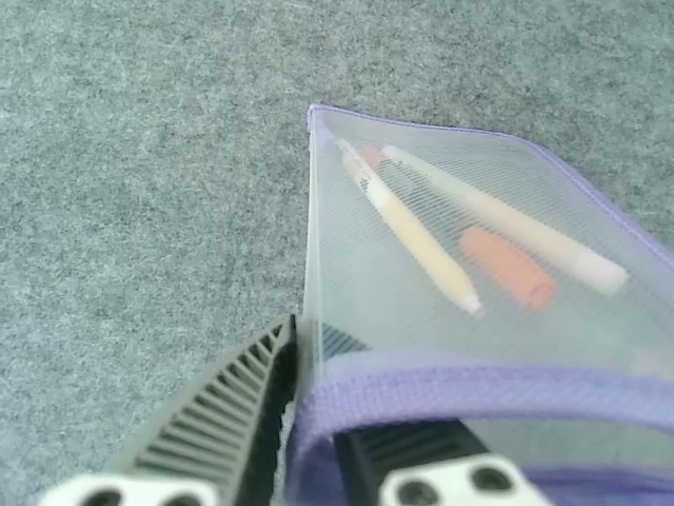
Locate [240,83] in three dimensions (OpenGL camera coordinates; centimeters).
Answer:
(-5.4, 9.6, -27.2)

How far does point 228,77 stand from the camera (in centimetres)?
27.3

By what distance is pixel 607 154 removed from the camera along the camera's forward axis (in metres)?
0.276

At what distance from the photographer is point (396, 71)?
0.277 meters

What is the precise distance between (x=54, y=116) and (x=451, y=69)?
0.745 ft

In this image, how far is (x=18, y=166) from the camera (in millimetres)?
263

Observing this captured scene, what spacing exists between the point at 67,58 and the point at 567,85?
0.288 metres

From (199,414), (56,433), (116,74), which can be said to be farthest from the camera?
(116,74)

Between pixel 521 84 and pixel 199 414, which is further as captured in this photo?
pixel 521 84

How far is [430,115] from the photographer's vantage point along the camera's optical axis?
0.275 metres

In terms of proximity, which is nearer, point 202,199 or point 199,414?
point 199,414

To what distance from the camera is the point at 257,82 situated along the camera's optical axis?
0.895ft

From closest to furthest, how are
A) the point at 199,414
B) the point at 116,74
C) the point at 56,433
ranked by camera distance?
the point at 199,414 < the point at 56,433 < the point at 116,74

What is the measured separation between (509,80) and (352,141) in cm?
10.3

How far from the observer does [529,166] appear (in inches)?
10.48

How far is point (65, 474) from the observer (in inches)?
9.70

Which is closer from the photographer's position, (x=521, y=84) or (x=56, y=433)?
(x=56, y=433)

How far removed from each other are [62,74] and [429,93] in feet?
0.685

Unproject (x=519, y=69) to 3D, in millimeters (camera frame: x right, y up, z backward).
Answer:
(108, 108, -280)

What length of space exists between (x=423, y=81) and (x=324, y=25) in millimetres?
66

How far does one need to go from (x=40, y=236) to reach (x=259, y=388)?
0.219m

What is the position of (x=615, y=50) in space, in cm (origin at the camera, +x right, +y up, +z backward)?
(16.7, 12.1, -28.3)

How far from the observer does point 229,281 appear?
10.24 inches
